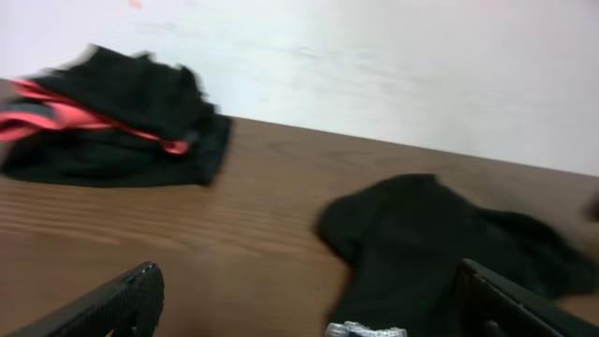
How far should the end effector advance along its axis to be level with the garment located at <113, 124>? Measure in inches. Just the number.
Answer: 9.9
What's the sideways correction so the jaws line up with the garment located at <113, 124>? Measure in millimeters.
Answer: left 209
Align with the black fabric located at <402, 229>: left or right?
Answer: right
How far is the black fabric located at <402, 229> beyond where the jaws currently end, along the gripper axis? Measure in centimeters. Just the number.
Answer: 20.3
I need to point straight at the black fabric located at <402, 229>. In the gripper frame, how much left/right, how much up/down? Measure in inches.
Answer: right 4.4, down 5.4
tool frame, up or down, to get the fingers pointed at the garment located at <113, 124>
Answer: down
